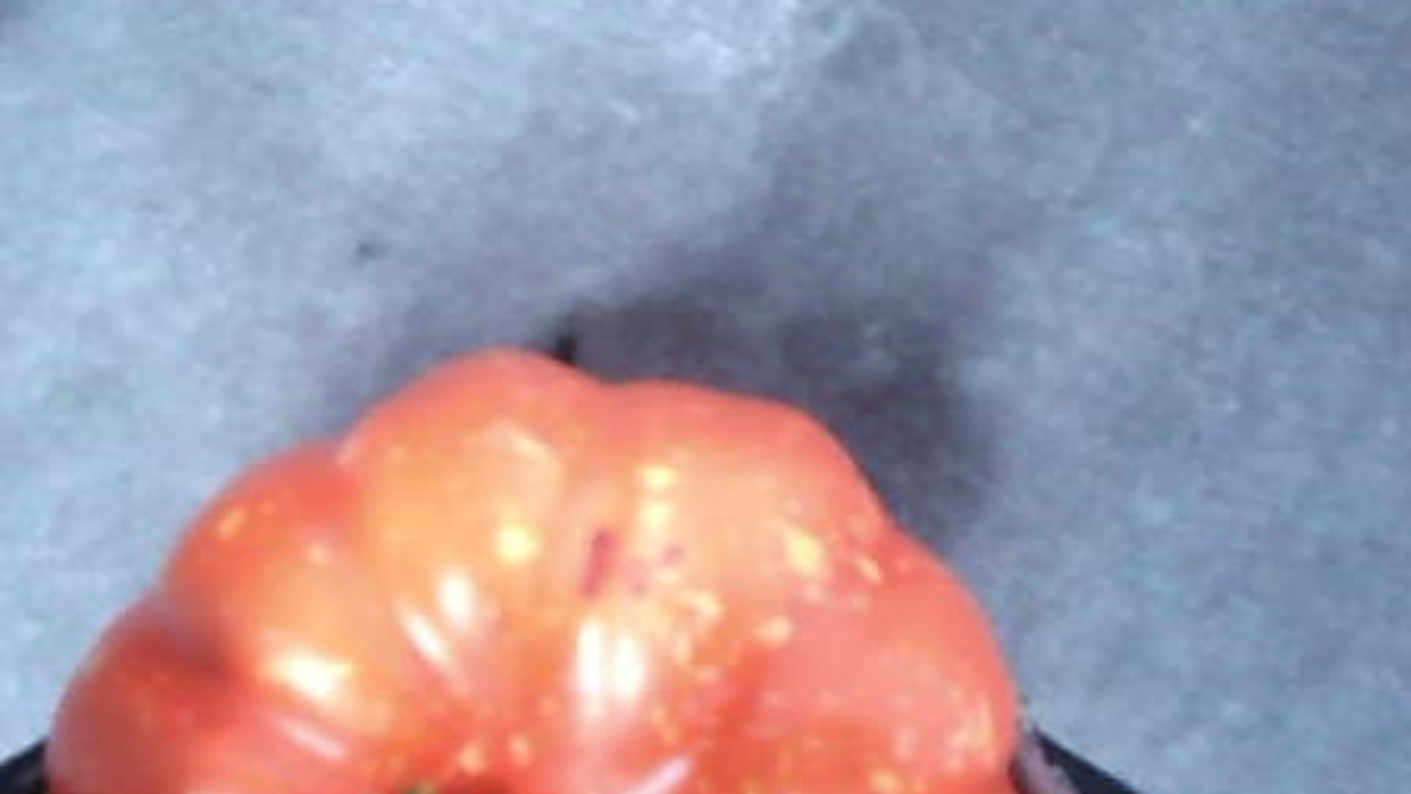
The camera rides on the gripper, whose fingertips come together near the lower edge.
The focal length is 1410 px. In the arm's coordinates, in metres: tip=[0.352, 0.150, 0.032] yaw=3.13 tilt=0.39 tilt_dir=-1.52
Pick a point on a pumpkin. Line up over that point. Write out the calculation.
Pumpkin: at (559, 713)
Spot straight below the gripper: (550, 758)
Gap right in the picture ≈ 0.001 m
Gap up in the picture ≈ 0.009 m
Picture right, in the arm's axes = (cos(yaw), sin(yaw)) = (cos(3.13), sin(3.13)) = (-1.000, 0.012)
Picture up, in the arm's axes = (-sin(yaw), cos(yaw)) = (-0.012, -1.000)
Move = gap right × picture right + gap up × picture up = 0.001 × (-1.000, 0.012) + 0.009 × (-0.012, -1.000) = (-0.001, -0.009) m
Target = tip + move = (0.352, 0.150) + (-0.001, -0.009) = (0.351, 0.141) m
Length of the move = √((-0.001)² + (-0.009)²) = 0.009 m
Lined up before moving (within 0.02 m)? 0.009 < 0.02, so yes
